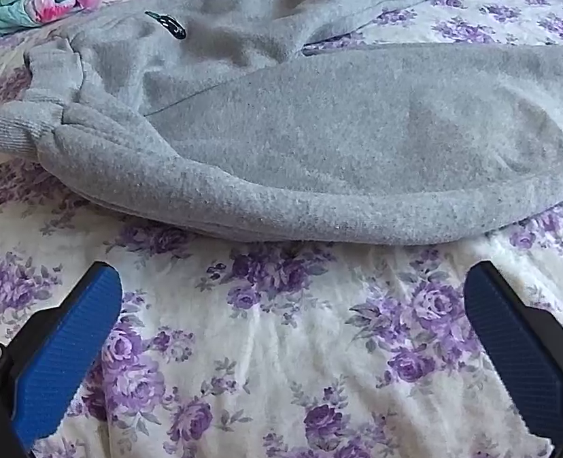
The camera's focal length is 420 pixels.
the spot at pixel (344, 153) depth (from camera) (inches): 11
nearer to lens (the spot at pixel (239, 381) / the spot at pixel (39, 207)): spot at pixel (239, 381)
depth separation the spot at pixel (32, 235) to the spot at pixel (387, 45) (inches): 4
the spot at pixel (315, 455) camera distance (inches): 7
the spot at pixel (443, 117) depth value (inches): 11
